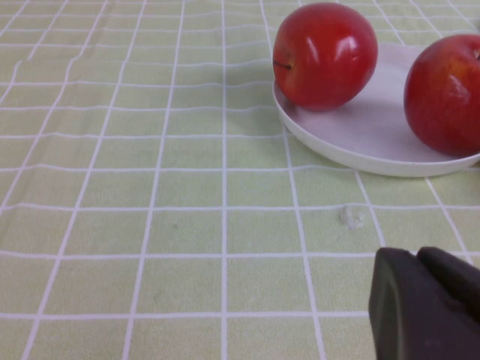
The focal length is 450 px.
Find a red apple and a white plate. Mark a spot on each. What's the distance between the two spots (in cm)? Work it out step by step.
Red apple: at (325, 48), depth ~ 32.7 cm
White plate: at (365, 135), depth ~ 35.6 cm
Gap across the image ~ 6.9 cm
Depth gap = 35.6 - 32.7 = 2.9 cm
Straight-line distance = sqrt(gap across the image**2 + depth gap**2) = sqrt(6.9**2 + 2.9**2) = 7.5 cm
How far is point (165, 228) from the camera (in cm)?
28.3
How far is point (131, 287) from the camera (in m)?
0.25
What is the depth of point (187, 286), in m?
0.25
